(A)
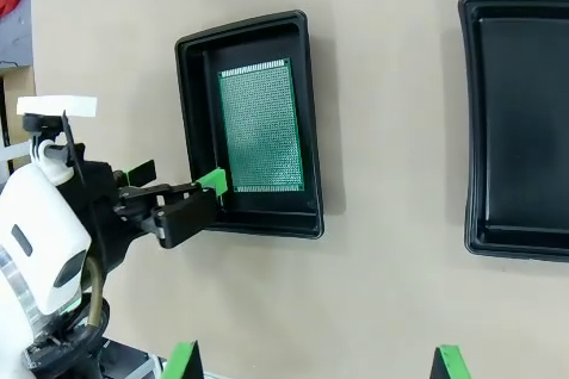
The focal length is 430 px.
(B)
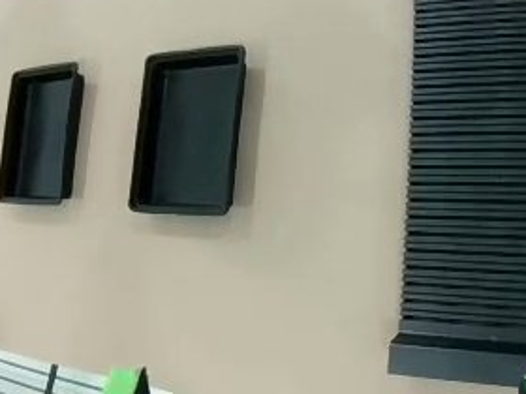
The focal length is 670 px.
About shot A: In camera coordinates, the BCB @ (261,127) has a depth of 15 inches.
